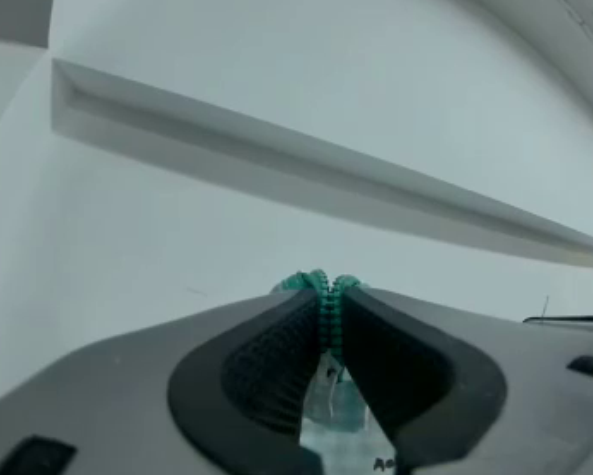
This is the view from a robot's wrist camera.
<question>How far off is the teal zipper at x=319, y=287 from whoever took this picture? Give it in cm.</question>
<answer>11.5 cm.</answer>
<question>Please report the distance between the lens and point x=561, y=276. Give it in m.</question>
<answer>1.094 m.</answer>
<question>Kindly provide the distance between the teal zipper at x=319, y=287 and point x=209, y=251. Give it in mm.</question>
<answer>628 mm.</answer>
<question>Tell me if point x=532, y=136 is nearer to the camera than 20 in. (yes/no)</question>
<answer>No.</answer>
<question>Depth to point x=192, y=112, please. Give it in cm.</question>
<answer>62.5 cm.</answer>
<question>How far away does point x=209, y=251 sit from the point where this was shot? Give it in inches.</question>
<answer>27.4 in.</answer>
